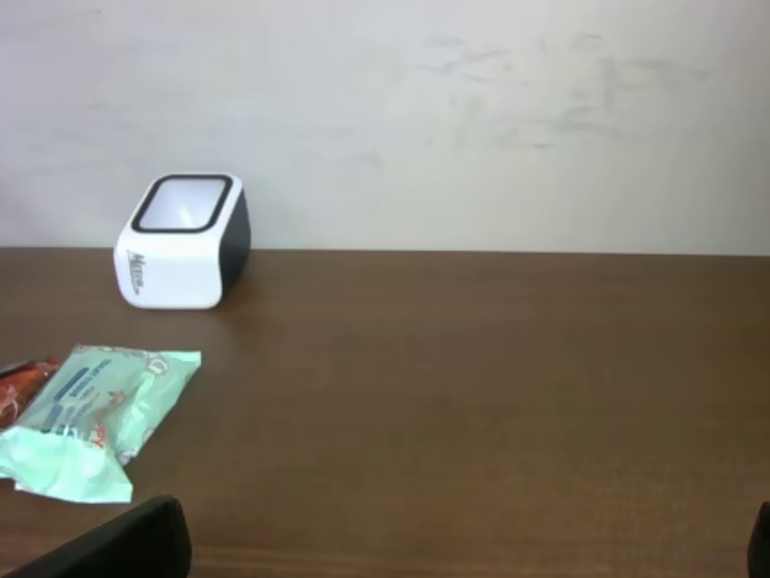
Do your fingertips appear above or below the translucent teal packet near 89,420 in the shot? below
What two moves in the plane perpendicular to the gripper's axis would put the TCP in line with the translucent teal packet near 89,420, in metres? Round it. 0.21 m to the left, then 0.11 m down
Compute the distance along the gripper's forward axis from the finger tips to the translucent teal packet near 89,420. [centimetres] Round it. 19 cm
